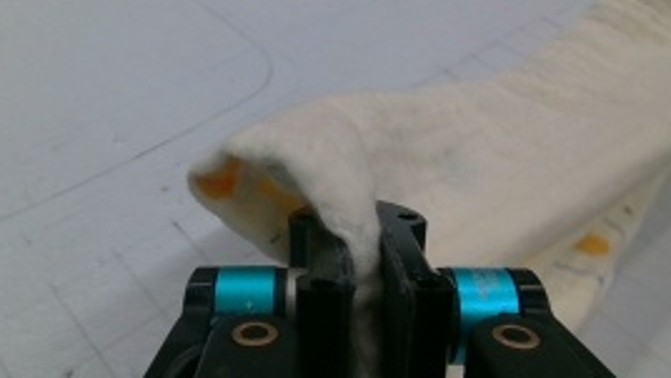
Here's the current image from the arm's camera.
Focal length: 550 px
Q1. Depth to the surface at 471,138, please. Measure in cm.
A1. approximately 19.4 cm

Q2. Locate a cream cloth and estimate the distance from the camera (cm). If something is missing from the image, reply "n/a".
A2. 544,136, 19.7 cm

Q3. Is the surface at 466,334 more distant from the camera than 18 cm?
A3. no

